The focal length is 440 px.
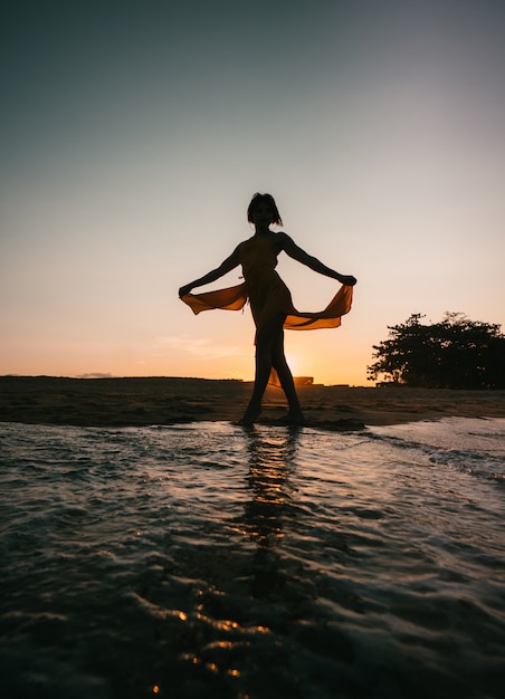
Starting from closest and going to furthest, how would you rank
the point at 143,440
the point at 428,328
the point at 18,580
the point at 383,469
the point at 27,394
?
1. the point at 18,580
2. the point at 383,469
3. the point at 143,440
4. the point at 27,394
5. the point at 428,328

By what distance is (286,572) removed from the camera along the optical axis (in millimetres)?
1051

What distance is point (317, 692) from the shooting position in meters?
0.66

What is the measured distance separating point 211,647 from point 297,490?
3.60 ft

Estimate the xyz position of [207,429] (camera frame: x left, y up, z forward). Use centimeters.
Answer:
(40, -70, 389)

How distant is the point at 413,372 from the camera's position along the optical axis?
29125 mm

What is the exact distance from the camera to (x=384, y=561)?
1141 mm

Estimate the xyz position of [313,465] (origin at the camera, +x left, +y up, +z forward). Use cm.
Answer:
(-32, -62, 237)

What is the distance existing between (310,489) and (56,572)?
1.07m

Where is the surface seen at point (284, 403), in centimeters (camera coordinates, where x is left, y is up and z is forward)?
(-56, -95, 777)

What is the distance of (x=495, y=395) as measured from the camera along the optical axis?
41.5 ft

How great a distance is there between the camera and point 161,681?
2.18ft

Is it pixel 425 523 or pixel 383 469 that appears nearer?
pixel 425 523

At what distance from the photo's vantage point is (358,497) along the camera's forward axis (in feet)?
5.74

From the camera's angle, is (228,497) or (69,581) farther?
(228,497)

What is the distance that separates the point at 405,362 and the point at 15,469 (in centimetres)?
2944

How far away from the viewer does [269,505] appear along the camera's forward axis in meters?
1.59

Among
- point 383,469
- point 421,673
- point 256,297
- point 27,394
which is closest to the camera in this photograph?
point 421,673

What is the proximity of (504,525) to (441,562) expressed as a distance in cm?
48

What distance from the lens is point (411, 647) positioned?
78cm

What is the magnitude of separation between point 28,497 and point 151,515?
1.69ft

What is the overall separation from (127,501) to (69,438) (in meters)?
1.72
